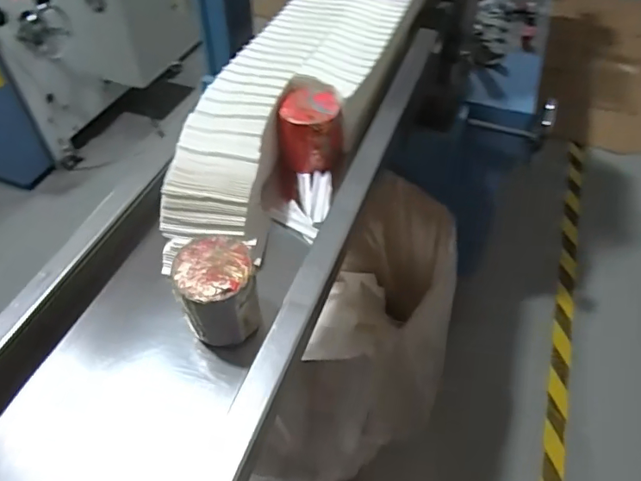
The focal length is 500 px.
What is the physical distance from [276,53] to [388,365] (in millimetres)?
541

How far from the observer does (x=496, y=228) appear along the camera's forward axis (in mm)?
1435

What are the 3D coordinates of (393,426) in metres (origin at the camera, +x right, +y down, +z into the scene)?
(0.146, 0.373, 0.998)

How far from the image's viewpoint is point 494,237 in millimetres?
1449

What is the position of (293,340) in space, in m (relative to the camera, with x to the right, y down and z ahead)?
(-0.027, 0.100, 0.501)

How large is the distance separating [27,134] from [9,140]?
0.068m

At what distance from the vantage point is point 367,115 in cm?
77.1

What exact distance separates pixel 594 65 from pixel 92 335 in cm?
259.5

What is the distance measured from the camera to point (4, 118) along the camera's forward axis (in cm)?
183.3

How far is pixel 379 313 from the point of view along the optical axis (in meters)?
1.283

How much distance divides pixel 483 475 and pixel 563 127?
173.3 cm

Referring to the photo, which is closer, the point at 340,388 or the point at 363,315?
the point at 340,388

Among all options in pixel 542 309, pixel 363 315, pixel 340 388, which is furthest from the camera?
pixel 542 309

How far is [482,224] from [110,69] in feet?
5.481

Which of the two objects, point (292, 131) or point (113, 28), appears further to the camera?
point (113, 28)

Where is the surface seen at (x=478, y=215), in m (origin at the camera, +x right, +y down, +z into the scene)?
(0.423, -0.066, 1.326)

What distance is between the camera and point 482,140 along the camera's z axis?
1.102 meters

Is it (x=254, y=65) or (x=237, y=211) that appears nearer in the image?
(x=237, y=211)

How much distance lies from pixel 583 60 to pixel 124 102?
220.5 centimetres

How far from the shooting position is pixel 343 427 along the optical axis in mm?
837

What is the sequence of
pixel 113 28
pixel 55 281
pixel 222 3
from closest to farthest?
pixel 55 281 < pixel 222 3 < pixel 113 28

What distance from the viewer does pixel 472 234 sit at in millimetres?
1347

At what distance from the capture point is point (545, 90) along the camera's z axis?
2564 millimetres
